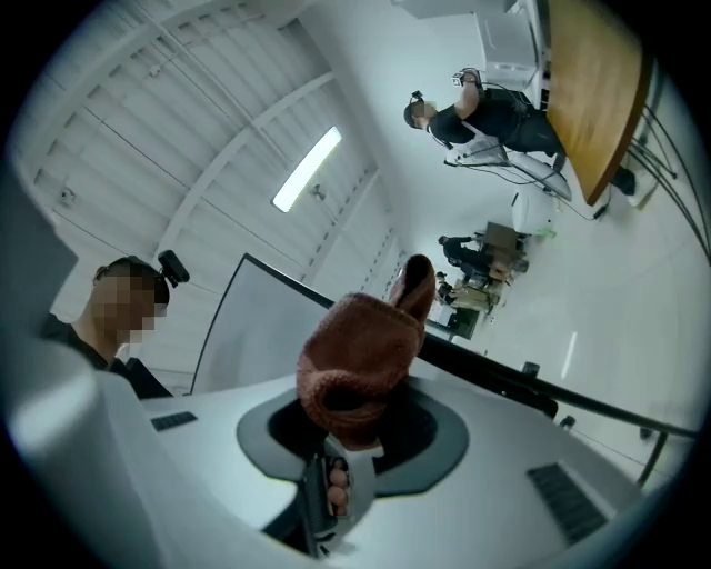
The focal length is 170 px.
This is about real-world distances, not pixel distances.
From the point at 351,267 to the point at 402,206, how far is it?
1.649 m

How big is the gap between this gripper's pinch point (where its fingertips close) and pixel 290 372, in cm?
24.0

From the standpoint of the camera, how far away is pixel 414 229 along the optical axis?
3.667 metres

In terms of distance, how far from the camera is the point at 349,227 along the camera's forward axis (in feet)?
8.858

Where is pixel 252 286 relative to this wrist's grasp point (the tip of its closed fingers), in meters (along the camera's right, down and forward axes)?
(-0.277, -0.043, 0.335)

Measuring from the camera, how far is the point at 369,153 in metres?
2.302

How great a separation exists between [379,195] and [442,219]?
1.332m

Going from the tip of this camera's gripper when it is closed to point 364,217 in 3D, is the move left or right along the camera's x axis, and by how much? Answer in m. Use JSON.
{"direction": "right", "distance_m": 0.260}

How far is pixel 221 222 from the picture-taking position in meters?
1.253

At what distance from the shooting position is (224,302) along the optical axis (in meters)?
0.501

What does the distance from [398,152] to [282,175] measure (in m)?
1.695

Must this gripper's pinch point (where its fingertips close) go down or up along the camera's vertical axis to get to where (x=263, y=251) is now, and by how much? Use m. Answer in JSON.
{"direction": "up", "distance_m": 0.393}

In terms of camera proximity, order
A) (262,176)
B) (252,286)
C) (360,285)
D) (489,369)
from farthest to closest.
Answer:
(360,285)
(262,176)
(252,286)
(489,369)

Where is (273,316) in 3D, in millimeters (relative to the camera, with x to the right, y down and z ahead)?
(-175, 76, 356)

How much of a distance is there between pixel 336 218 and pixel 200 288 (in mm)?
1933

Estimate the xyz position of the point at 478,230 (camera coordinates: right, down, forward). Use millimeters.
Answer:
(2402, -985, 2636)

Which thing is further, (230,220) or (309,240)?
(309,240)

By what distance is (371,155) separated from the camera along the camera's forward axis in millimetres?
2306

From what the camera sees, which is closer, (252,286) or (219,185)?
(252,286)

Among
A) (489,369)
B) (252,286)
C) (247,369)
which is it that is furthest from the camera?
(252,286)

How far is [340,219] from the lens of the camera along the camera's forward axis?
2.402 m

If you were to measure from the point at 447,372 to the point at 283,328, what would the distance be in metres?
0.303

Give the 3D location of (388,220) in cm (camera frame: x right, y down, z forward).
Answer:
(85.9, -144.1, 368.9)

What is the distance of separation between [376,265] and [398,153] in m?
2.353

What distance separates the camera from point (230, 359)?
38.9 cm

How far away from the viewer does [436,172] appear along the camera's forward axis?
2.058 m

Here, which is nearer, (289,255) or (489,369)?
(489,369)
